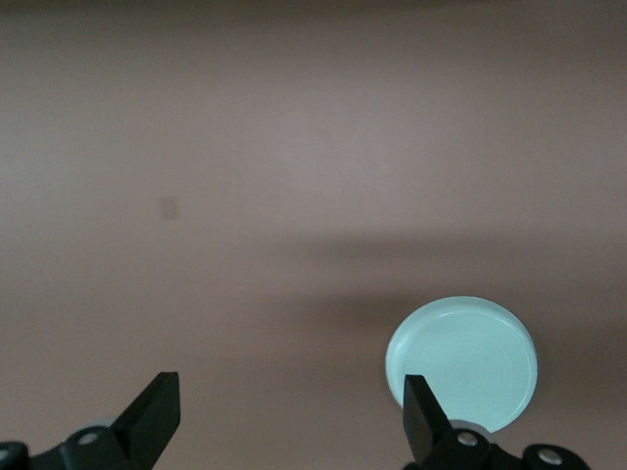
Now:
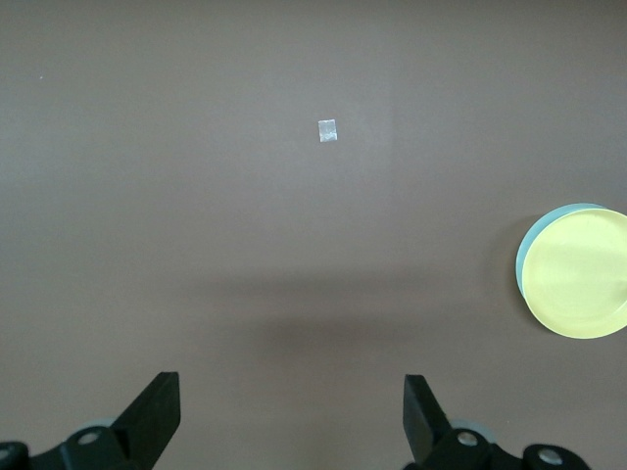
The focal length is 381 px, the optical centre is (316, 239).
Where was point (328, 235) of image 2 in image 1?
[176, 323]
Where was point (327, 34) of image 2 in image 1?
[161, 105]
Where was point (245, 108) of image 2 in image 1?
[82, 186]
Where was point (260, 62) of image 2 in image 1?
[93, 136]
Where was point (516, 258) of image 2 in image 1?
[386, 357]
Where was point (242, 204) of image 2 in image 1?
[87, 287]
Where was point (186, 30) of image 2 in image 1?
[17, 104]
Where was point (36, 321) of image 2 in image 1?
out of view
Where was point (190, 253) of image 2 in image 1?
[40, 335]
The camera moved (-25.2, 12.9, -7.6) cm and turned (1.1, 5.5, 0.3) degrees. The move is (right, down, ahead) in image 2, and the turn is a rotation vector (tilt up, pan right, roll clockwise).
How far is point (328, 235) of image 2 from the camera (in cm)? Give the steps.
Match in image 1: (176, 323)
Lens distortion: small
Without the rotation = (176, 323) rotated by (-1.1, -5.5, -0.3) degrees = (133, 335)
Shift in x = 133 - 328 = -195 px
Pixels from centre = 133 - 316 = -183 px
Depth = (focal length · move right - pixels from centre · move ahead) / shift = (381 · (-25.2) - (-183) · (-7.6)) / (-195) = (-9601.2 - 1390.8) / (-195) = -10992 / (-195) = 56.4 cm
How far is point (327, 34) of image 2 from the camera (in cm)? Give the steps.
Match in image 1: (161, 105)
Lens distortion: small
Without the rotation = (161, 105) rotated by (-1.1, -5.5, -0.3) degrees = (117, 108)
Shift in x = 117 - 327 = -210 px
Pixels from centre = 117 - 316 = -199 px
Depth = (focal length · move right - pixels from centre · move ahead) / shift = (381 · (-25.2) - (-199) · (-7.6)) / (-210) = (-9601.2 - 1512.4) / (-210) = -11113.6 / (-210) = 52.9 cm
